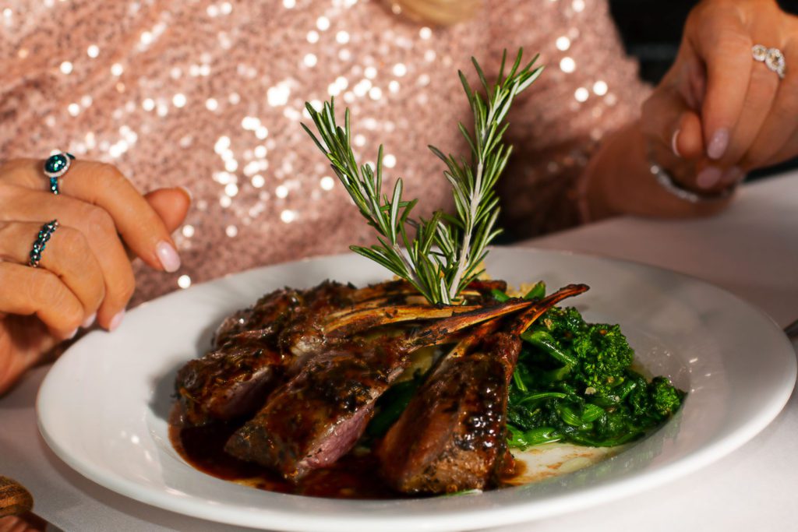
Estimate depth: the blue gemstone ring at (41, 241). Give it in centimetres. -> Approx. 43.0 centimetres.
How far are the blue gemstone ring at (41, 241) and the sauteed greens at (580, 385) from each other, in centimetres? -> Approx. 21.3 centimetres.
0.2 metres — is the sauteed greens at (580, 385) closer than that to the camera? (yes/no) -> No.
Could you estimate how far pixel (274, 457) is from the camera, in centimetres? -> Approx. 36.5 centimetres.
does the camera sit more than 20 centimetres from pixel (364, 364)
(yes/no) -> Yes.
